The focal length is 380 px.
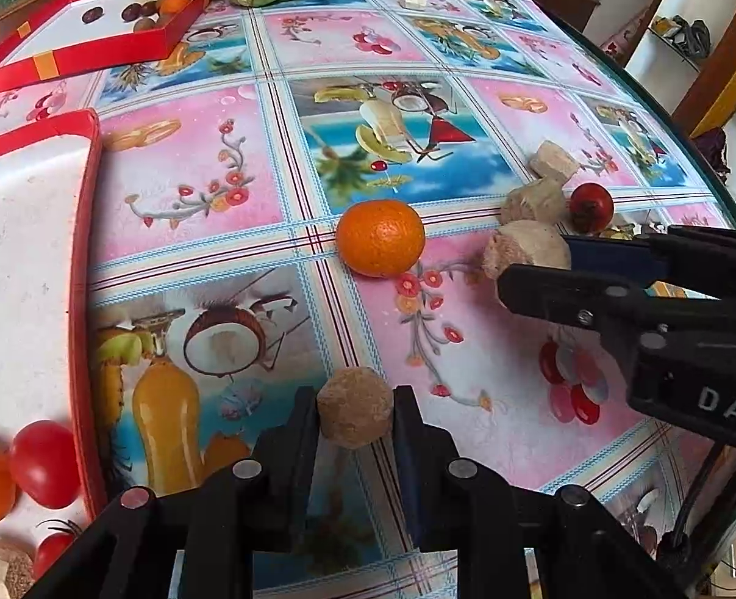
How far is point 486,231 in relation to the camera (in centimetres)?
18.8

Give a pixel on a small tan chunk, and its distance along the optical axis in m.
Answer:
[352,410], 0.108 m

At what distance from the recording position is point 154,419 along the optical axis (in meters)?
0.121

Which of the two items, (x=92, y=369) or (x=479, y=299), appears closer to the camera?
(x=92, y=369)

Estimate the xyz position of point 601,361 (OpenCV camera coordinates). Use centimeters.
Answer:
(11.9, 3.1, 16.3)

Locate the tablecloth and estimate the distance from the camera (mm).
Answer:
[226,166], 182 mm

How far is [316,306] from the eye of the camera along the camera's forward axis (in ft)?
0.504

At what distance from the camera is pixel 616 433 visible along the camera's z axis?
0.476 feet

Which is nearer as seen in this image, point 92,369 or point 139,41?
point 92,369

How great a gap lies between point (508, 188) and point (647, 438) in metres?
0.162

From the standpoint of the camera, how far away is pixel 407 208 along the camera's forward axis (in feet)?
0.491

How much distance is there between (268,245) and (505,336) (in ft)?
0.374

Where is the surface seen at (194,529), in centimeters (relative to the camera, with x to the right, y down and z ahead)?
(-3.3, 4.4, 5.6)

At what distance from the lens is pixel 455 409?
0.466 ft

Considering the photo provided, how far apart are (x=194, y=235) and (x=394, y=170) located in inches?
4.36

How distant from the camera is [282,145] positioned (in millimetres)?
195

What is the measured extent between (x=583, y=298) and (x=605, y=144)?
0.856 ft

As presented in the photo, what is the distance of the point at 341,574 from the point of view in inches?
4.20

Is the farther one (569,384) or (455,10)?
(455,10)
